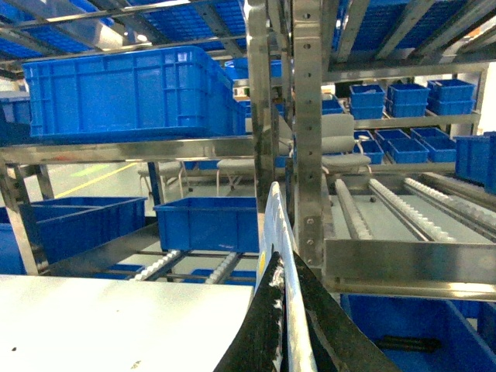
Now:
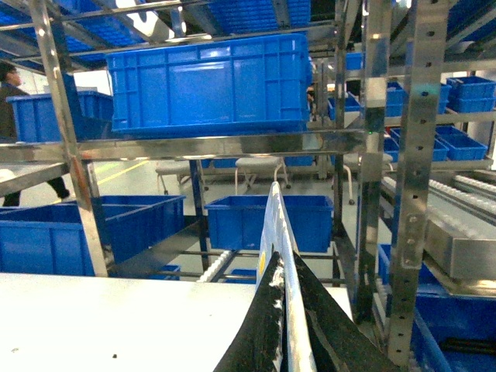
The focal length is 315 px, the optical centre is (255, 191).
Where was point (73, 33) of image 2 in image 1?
[17, 41]
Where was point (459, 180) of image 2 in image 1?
[406, 183]
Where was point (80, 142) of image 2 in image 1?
[4, 147]
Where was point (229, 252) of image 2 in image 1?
[176, 252]
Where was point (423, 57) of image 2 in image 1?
[303, 69]
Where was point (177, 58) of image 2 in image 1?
[86, 68]
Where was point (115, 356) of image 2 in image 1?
[14, 348]
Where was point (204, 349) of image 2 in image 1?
[98, 341]
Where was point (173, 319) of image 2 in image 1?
[83, 314]
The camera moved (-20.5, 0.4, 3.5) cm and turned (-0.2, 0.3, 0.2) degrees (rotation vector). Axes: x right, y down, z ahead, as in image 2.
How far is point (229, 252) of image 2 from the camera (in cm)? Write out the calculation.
In image 1: (176, 252)
Lens distortion: small
Without the rotation = (176, 252) rotated by (0.2, -0.3, -0.2) degrees = (175, 251)
Disparity in x = 175 - 229 = -54 px
Pixels from centre = 175 - 255 = -80 px
Depth = (focal length * move right - pixels from centre * move ahead) / disparity = (315 * (-20.5) - (-80) * 3.5) / (-54) = (-6457.5 - (-280)) / (-54) = -6177.5 / (-54) = 114.4 cm
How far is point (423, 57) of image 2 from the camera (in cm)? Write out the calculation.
In image 1: (303, 69)
Lens distortion: small
Without the rotation = (303, 69) rotated by (0.2, -0.3, -0.2) degrees = (301, 68)
Disparity in x = 301 - 423 = -122 px
Pixels from centre = 301 - 255 = 46 px
Depth = (focal length * move right - pixels from centre * move ahead) / disparity = (315 * (-20.5) - 46 * 3.5) / (-122) = (-6457.5 - 161) / (-122) = -6618.5 / (-122) = 54.2 cm
